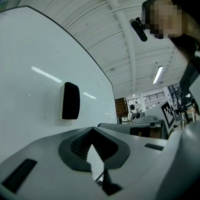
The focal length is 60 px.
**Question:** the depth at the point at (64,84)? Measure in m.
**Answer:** 0.159 meters.

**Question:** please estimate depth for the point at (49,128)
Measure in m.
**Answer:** 0.109 meters.

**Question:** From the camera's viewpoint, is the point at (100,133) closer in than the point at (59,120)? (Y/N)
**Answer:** Y.

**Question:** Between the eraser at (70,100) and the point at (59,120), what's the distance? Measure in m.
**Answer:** 0.066 meters.

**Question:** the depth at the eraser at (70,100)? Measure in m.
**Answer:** 0.161 meters.

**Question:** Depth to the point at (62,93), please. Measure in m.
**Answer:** 0.154 meters.

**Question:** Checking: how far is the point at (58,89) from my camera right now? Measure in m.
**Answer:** 0.156 meters.

